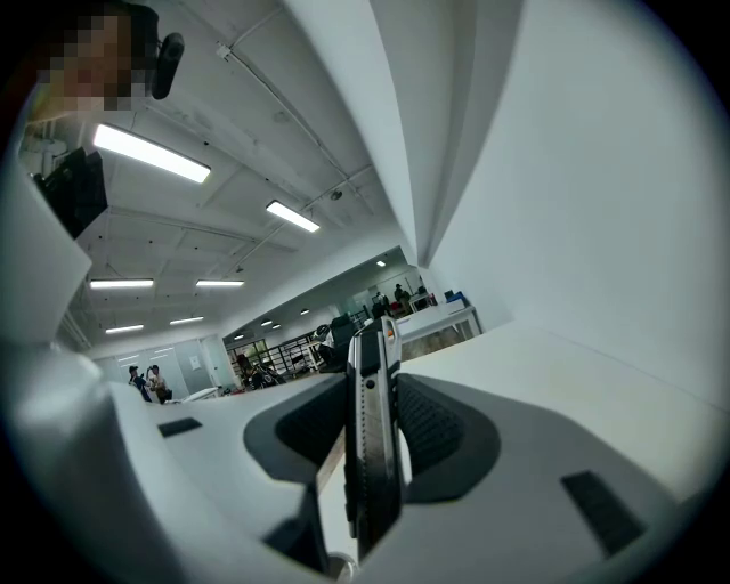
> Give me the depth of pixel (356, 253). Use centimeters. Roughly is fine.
~423 cm
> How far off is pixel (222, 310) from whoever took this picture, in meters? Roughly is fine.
~5.02 m
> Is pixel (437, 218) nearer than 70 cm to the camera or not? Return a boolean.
false
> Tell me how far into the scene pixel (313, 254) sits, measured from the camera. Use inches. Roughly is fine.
~176 in
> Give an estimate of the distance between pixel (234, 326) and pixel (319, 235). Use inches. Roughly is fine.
~170 in
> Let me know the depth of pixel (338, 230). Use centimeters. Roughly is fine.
~433 cm
